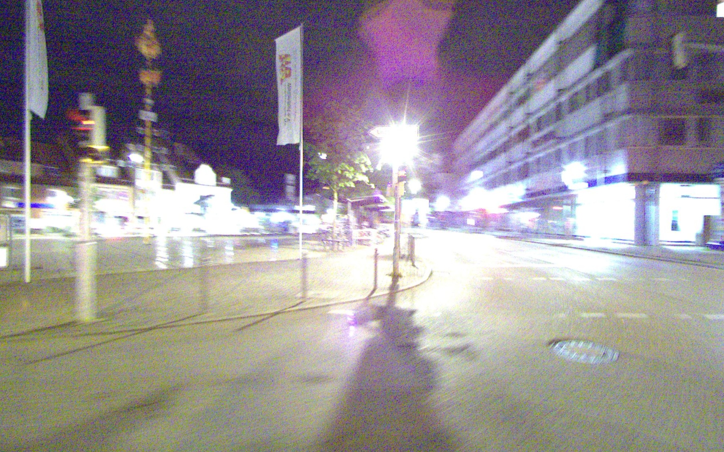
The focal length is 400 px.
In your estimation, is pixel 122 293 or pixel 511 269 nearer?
pixel 122 293

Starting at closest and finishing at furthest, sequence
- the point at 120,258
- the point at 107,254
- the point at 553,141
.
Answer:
the point at 120,258 → the point at 107,254 → the point at 553,141

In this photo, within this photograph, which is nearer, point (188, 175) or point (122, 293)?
point (122, 293)

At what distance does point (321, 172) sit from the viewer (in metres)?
18.3

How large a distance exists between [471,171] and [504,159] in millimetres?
16097

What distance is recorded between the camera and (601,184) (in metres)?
26.7

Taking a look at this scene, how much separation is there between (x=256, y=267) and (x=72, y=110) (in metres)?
5.98

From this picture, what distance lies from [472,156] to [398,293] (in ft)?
184

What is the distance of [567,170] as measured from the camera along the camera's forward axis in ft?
94.5

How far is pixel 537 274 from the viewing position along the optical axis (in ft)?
34.4

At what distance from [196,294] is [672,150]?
25.5m

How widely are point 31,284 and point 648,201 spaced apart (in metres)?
27.9

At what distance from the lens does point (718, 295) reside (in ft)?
25.1

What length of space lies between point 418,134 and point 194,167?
59.6m

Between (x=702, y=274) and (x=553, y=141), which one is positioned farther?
(x=553, y=141)

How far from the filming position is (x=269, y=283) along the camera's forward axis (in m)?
9.04

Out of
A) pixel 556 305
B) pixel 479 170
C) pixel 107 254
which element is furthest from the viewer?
pixel 479 170

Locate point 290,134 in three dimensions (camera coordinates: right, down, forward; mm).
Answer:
(-2555, -3143, 14561)

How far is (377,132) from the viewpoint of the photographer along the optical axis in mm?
11143

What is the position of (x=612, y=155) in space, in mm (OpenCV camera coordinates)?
(14701, -3975, 23164)

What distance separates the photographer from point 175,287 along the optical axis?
849 cm

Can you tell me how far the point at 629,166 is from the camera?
22118 mm

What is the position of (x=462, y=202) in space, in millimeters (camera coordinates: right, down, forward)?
(16542, -3764, 65451)
